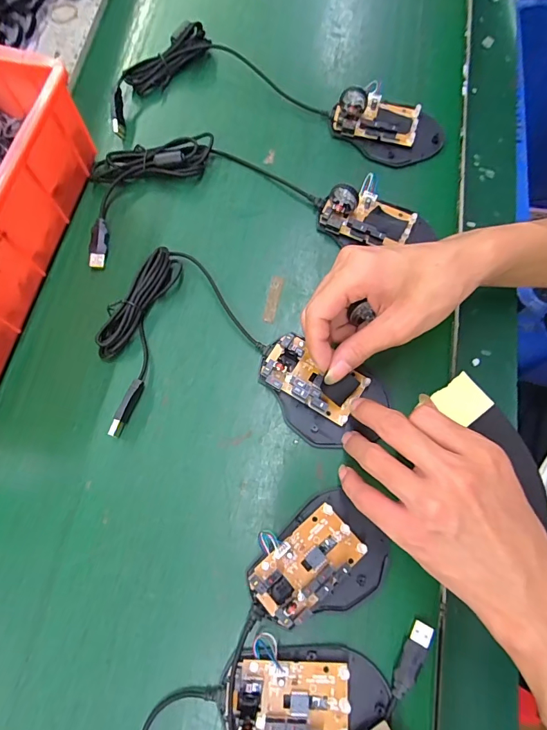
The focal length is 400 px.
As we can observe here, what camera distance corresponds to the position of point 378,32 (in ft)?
1.50

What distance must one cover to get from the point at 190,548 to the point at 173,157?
33.8cm

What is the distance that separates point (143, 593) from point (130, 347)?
0.19m

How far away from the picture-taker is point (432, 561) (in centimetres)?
22.6

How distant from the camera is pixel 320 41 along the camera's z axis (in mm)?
466

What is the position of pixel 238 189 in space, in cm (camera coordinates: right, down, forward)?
(-3.2, -16.2, 39.2)

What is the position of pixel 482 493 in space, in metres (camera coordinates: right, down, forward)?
(0.116, 0.072, 0.218)

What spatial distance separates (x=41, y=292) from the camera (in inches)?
14.54

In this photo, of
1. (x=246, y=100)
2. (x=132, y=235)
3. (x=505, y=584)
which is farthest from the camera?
(x=246, y=100)

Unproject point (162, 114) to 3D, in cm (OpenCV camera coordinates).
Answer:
(-11.4, -25.6, 43.7)

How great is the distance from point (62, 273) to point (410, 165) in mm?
337

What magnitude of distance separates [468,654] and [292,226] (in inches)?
14.71

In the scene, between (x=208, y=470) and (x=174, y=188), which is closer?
(x=208, y=470)

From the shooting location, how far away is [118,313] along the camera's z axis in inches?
13.28

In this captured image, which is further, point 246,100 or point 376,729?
point 246,100

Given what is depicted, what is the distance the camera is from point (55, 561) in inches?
11.46

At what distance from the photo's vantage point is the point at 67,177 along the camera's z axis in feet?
1.22

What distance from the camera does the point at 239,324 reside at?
1.115 ft

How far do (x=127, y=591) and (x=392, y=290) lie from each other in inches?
11.09

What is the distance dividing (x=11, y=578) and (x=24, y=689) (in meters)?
0.07

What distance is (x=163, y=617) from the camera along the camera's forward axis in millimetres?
277

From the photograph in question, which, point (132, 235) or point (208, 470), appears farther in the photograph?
point (132, 235)

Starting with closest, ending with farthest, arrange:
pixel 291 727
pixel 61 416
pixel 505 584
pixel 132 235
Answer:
pixel 505 584 → pixel 291 727 → pixel 61 416 → pixel 132 235
